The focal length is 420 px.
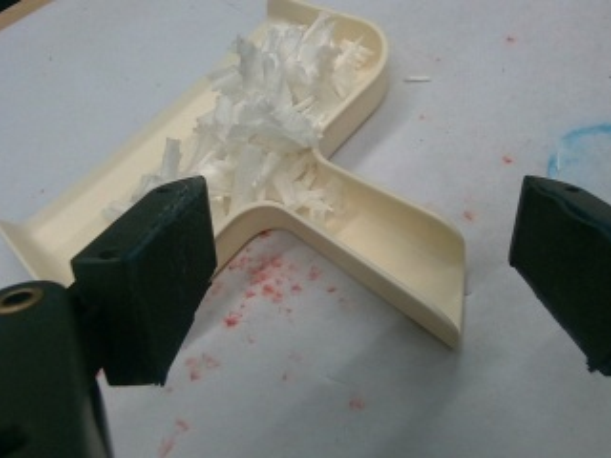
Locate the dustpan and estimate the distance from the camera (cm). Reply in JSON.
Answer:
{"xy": [386, 237], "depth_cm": 15.1}

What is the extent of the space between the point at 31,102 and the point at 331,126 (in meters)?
0.214

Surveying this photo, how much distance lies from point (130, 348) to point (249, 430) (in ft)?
0.232

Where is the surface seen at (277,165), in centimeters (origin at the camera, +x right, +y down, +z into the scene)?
(-1.0, -2.4, 15.7)

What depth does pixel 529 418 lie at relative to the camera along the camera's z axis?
0.110 m

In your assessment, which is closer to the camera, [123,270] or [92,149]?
[123,270]

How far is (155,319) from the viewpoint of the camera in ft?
0.257

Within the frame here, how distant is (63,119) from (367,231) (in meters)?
0.201

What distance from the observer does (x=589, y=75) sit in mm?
164

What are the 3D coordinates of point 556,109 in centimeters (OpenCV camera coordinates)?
(10.2, -4.9, 15.9)

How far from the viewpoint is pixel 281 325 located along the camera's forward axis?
0.146 m

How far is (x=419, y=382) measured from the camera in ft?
0.405

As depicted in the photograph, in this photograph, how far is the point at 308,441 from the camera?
0.408 feet

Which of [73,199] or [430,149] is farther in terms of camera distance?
[73,199]

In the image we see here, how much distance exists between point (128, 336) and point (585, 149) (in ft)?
0.530

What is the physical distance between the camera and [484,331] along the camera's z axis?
0.125m

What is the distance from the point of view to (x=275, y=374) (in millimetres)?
138

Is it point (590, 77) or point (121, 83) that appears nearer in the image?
point (590, 77)
